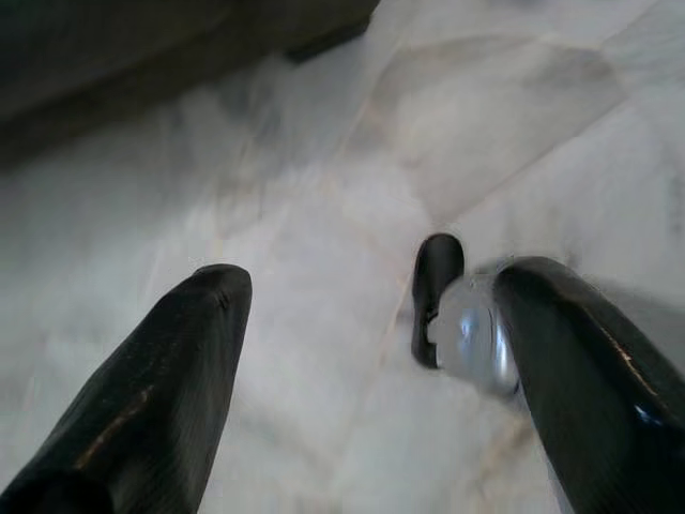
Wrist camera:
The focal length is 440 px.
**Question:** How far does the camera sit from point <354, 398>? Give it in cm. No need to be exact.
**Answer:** Close to 64 centimetres.

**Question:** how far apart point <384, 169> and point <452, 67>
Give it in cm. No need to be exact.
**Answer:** approx 18 centimetres

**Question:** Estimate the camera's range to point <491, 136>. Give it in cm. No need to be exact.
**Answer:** Looks like 63 centimetres.

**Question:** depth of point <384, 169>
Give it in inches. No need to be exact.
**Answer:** 25 inches from the camera.

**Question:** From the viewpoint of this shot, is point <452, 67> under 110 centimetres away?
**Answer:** yep

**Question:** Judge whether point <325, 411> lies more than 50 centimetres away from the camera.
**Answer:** yep

